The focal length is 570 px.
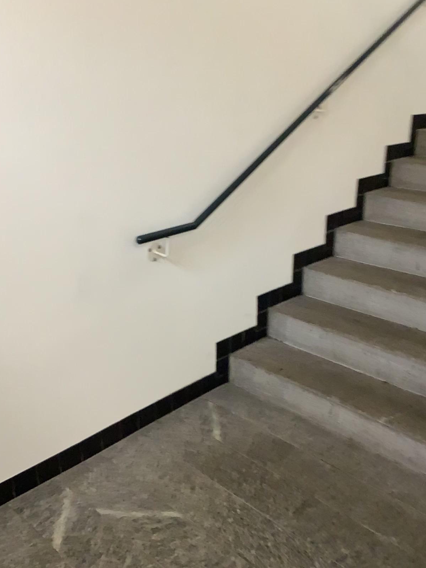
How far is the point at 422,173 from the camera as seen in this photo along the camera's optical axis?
3.52 metres

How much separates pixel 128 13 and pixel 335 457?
1859 mm

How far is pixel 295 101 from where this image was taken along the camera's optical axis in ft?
9.15

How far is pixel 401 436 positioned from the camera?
226cm

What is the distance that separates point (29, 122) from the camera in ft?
5.94

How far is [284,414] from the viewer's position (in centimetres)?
261

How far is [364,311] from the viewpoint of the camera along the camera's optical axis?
291 cm

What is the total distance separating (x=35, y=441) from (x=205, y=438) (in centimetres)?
71

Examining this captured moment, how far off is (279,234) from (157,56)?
3.85 ft

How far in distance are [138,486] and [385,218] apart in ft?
6.84

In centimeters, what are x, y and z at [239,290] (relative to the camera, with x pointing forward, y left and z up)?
(282, -13, -3)

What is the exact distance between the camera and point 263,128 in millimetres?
2658

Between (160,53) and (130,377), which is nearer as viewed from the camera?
(160,53)

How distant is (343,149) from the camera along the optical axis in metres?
3.22

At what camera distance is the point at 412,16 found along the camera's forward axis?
341 cm

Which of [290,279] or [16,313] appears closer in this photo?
[16,313]

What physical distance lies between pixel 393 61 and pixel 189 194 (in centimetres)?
177

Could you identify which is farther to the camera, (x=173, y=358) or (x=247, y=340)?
(x=247, y=340)

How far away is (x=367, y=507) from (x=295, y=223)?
152 cm

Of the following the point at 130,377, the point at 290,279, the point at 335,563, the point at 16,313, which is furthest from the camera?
the point at 290,279

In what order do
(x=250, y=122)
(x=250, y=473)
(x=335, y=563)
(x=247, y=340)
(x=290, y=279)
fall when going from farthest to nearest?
(x=290, y=279), (x=247, y=340), (x=250, y=122), (x=250, y=473), (x=335, y=563)

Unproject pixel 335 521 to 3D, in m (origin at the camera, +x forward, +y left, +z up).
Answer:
(1.98, -0.43, -0.83)

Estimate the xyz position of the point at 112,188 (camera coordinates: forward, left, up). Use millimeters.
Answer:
(2113, 375, 353)
